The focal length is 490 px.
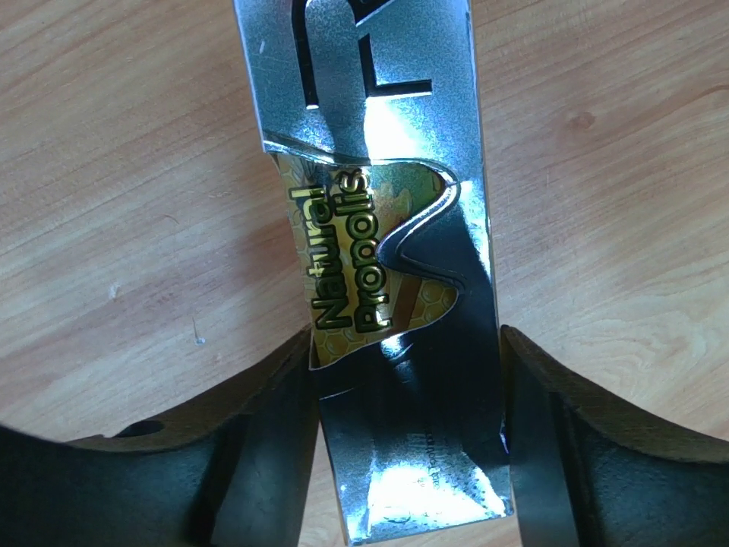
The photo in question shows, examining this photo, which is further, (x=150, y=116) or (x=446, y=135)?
(x=150, y=116)

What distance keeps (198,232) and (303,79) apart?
6.4 centimetres

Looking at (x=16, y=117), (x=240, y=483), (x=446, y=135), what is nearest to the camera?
(x=240, y=483)

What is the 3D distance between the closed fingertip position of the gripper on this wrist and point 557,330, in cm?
5.2

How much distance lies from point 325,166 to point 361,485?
0.08 meters

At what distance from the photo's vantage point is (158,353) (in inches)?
6.00

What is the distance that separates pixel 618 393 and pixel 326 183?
5.32 inches

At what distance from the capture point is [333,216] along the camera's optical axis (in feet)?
0.35

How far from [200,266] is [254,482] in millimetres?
80

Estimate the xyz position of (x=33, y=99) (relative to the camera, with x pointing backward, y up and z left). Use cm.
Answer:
(-13.3, 4.4, 8.3)

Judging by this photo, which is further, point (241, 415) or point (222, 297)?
point (222, 297)

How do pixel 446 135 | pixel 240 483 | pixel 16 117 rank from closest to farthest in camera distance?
1. pixel 240 483
2. pixel 446 135
3. pixel 16 117

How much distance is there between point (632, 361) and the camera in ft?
0.55

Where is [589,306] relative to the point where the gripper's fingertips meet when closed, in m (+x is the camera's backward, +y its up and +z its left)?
(-0.012, 0.009, -0.061)

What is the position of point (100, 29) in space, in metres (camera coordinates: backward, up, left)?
(-0.130, 0.061, 0.065)

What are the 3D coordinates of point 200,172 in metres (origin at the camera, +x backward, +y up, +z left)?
(-0.140, 0.028, 0.045)

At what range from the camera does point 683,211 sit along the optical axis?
154 millimetres

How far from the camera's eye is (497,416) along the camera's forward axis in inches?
4.70

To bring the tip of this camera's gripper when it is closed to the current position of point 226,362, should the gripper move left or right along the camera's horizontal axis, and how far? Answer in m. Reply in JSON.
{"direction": "left", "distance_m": 0.056}

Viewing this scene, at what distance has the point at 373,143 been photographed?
10.1 cm

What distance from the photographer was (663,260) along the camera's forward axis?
0.519ft

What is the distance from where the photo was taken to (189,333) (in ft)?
0.50

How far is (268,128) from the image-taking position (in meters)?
0.10

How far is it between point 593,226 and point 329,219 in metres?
0.09

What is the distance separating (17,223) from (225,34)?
7.5 cm

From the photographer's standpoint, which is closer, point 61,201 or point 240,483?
point 240,483

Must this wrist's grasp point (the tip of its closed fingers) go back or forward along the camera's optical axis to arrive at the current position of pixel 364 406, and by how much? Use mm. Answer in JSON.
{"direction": "back", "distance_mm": 30}
